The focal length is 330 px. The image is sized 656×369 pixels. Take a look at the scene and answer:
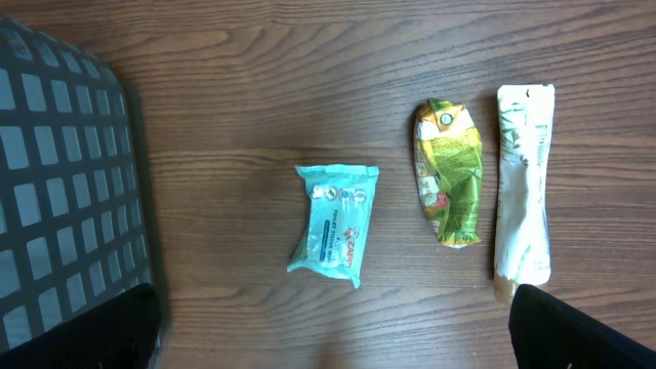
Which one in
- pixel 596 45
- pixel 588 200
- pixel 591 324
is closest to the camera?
pixel 591 324

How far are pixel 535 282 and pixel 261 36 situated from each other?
0.362 meters

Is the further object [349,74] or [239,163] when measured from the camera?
[239,163]

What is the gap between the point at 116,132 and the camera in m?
0.304

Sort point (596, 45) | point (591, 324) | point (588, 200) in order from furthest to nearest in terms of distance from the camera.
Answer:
point (588, 200) → point (596, 45) → point (591, 324)

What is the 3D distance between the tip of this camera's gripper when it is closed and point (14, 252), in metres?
0.218

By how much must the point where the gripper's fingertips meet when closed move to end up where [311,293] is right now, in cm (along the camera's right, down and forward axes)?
(-2.0, 9.2, 29.2)

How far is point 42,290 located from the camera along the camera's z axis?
21.8 cm

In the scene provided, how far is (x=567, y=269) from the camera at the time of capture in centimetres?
35.5

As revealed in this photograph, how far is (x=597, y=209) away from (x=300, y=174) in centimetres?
30.9

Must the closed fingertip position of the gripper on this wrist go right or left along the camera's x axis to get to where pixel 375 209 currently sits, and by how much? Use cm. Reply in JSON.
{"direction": "right", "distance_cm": 5.2}

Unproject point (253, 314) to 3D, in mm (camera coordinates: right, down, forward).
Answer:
(-91, 154, 399)

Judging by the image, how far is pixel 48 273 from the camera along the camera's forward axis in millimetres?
223

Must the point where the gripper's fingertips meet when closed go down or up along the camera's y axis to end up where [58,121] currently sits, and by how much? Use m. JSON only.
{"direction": "up", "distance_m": 0.080}

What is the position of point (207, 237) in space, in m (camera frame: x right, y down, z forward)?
(-0.141, 0.060, 0.387)

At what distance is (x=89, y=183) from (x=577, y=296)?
48.9cm

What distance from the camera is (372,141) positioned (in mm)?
350

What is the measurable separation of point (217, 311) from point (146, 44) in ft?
1.029

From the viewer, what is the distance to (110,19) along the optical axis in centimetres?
35.3

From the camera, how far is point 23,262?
205 millimetres

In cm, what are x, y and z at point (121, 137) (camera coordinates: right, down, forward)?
(-19.5, -4.5, 31.1)

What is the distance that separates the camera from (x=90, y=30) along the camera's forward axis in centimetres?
35.7

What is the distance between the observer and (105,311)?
7.3cm

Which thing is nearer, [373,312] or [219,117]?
[219,117]

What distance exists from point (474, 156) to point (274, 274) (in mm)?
249

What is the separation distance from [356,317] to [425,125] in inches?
9.18
